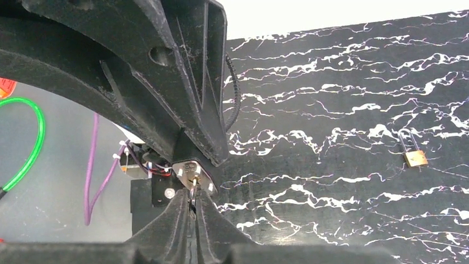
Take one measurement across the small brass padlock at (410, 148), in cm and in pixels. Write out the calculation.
True span ≈ 7.4 cm
Endpoints: (401, 129), (419, 165)
Span in pixels = √((419 - 401)² + (165 - 129)²) = 40 px
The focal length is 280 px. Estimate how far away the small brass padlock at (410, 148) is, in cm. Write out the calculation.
Distance from the camera = focal length · true span / span in pixels = 280 · 7.4 / 40 = 51.8 cm
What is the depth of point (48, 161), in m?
0.585
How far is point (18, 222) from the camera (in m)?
0.549
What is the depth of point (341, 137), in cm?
53.0
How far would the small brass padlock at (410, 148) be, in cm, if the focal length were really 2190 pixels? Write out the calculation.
Distance from the camera = focal length · true span / span in pixels = 2190 · 7.4 / 40 = 405.1 cm
